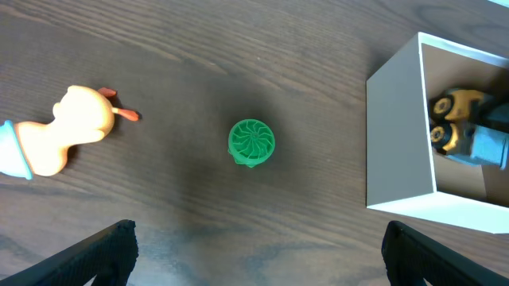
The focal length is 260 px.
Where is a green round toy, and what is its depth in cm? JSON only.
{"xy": [251, 141], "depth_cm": 28.1}
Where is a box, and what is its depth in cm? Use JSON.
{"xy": [425, 187], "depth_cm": 23.6}
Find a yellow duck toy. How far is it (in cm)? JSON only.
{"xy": [36, 143], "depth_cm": 22.6}
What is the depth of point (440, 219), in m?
0.31
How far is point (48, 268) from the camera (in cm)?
6.0
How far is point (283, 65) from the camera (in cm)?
35.8
